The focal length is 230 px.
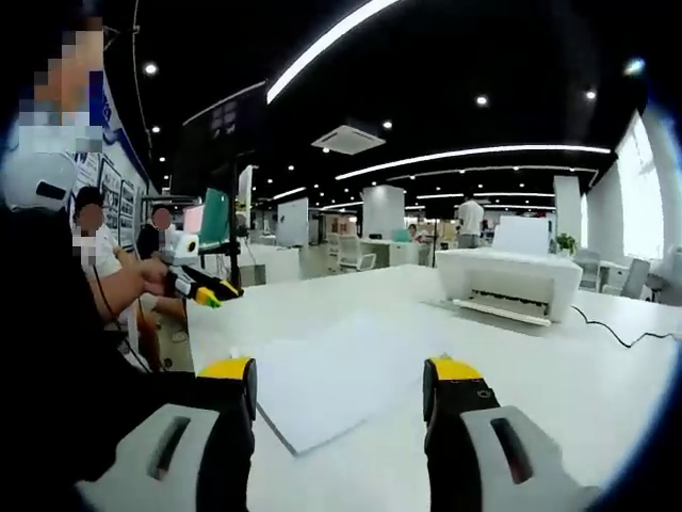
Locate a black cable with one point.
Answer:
(619, 337)

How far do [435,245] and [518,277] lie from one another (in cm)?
362.2

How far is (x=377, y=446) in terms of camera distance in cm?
15.3

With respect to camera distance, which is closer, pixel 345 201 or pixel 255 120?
pixel 255 120

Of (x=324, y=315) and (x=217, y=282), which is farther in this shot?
(x=324, y=315)

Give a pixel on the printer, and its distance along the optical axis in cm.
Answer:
[506, 283], 46.1 cm

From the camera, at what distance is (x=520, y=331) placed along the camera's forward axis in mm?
347

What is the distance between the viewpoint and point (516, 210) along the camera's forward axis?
188.34 inches

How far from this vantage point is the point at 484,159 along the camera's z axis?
4.007 meters

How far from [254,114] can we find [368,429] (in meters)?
1.023

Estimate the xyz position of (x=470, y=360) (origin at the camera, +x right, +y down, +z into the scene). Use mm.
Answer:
(207, 160, 286)

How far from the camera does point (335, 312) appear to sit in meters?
0.531

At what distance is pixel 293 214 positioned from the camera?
2896 mm

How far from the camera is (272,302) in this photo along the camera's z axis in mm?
588

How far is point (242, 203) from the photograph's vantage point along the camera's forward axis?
11.250 feet

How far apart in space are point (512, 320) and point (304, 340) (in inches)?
18.82

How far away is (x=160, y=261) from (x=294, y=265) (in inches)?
76.64

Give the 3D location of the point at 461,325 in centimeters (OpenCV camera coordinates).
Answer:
(26.5, 14.5, 42.1)

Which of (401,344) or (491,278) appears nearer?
(401,344)
